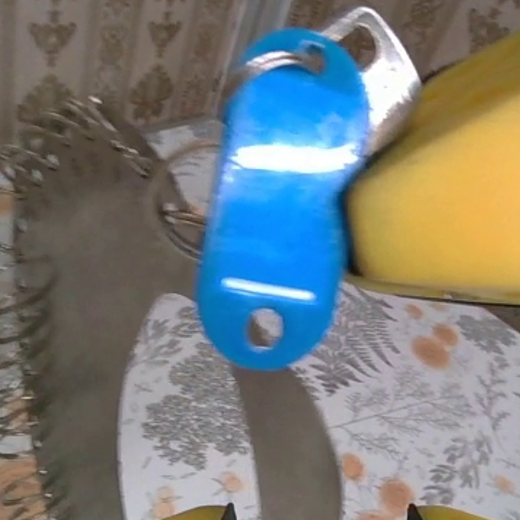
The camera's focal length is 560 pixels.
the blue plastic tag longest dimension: 0.048 meters.
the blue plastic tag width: 0.018 meters.
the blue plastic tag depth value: 0.078 meters.
